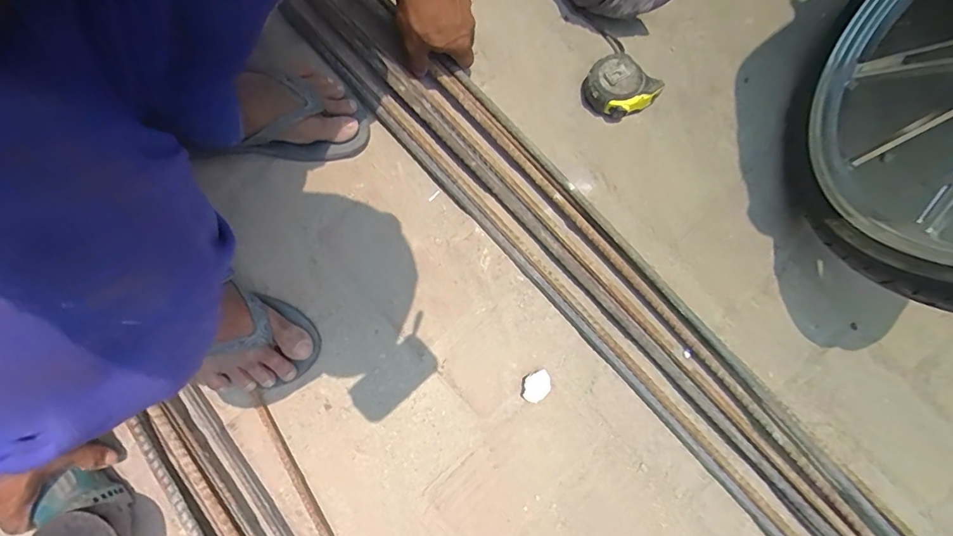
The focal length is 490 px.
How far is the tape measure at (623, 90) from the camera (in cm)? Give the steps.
Edge pixels: (594, 63), (649, 106)
Real size ≈ 8.9 cm
Size in the image = sqrt((649 - 594)^2 + (106 - 63)^2) = 70 px
Depth = focal length * real size / size in the image = 490 * 8.9 / 70 = 62.3 cm
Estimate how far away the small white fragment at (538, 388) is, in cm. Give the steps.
Edge pixels: (536, 370), (536, 403)
Real size ≈ 3.8 cm
Size in the image = 403 - 370 = 33 px
Depth = focal length * real size / size in the image = 490 * 3.8 / 33 = 56.4 cm
